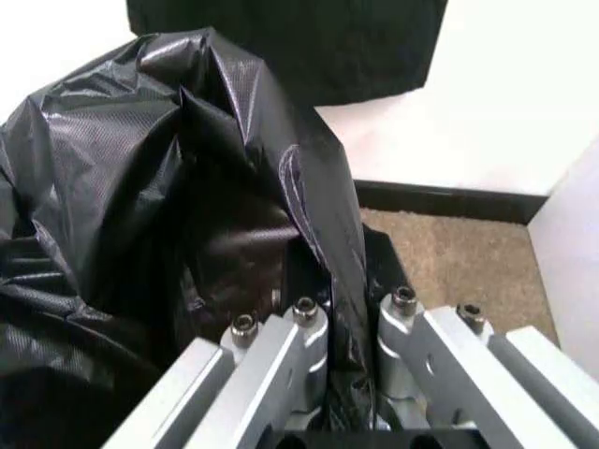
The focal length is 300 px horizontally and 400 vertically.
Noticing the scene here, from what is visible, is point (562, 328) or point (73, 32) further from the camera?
point (562, 328)

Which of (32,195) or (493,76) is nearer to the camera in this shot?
(32,195)

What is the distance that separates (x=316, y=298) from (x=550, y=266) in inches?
22.30

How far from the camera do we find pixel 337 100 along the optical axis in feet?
1.168

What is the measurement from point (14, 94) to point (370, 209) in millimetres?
563

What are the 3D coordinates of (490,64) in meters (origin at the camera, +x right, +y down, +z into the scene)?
(0.225, -0.140, 0.346)

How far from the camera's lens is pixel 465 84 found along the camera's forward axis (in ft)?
1.199

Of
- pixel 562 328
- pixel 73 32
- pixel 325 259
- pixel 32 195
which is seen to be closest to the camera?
pixel 325 259

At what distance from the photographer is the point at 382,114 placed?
41.8 centimetres

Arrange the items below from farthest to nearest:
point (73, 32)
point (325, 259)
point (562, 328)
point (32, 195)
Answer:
point (562, 328)
point (73, 32)
point (32, 195)
point (325, 259)

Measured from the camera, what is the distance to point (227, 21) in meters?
0.298

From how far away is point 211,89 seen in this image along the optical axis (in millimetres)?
121

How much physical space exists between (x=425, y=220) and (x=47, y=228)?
1.805ft

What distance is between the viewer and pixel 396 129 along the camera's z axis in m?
0.434

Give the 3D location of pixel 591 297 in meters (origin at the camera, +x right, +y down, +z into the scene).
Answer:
(0.405, 0.074, 0.410)

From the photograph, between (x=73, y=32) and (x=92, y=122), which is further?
(x=73, y=32)

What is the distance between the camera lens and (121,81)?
0.120 meters

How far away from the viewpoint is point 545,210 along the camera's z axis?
500 millimetres

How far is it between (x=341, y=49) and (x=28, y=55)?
1.256 ft

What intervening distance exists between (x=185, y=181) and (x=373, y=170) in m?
0.408

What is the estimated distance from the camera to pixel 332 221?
0.109 m

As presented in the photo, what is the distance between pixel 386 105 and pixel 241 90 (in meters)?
0.334

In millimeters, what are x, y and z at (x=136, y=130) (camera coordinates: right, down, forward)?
(-62, -28, 118)
